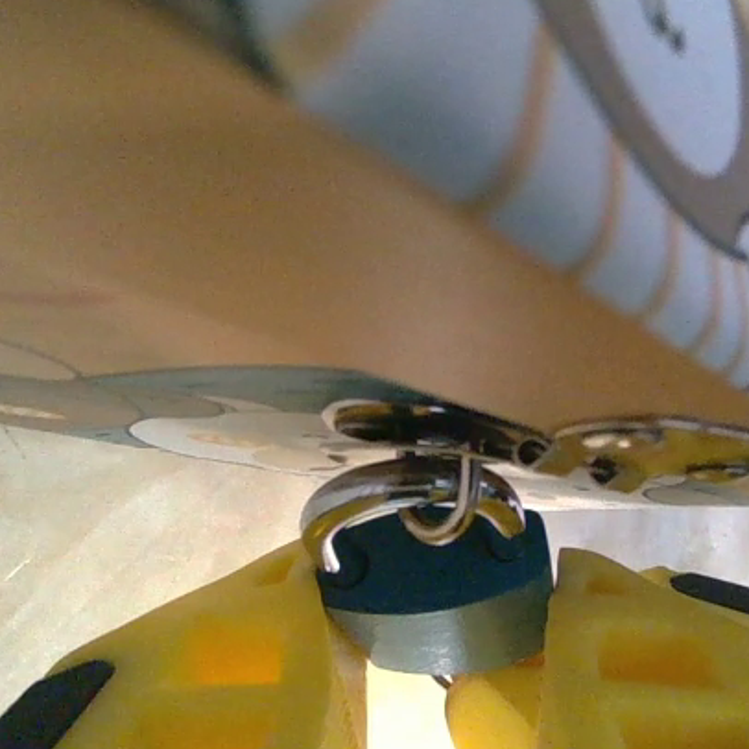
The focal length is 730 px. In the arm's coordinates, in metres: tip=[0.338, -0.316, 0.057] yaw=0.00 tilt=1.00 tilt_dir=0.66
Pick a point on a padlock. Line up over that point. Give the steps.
Padlock: pixel (443, 596)
Where the gripper would land: (255, 547)
Offset right in the image: about -0.014 m (measured parallel to the ground, though from here the point appears right of the landing spot)
Offset up in the image: about 0.004 m
Image right, in the arm's axes = (cos(yaw), sin(yaw)) = (cos(0.00), sin(0.00)) = (1.000, 0.000)
Image up, in the arm's axes = (-sin(yaw), cos(yaw)) = (0.000, 1.000)
Move = offset right * image right + offset up * image up = -0.014 * (1.000, 0.000) + 0.004 * (0.000, 1.000) = (-0.014, 0.004) m
New position = tip + move = (0.338, -0.316) + (-0.014, 0.004) = (0.324, -0.312) m
Length of the move = sqrt((-0.014)^2 + 0.004^2) = 0.015 m
Lined up to begin with (within 0.02 m)? 0.015 < 0.02, so yes
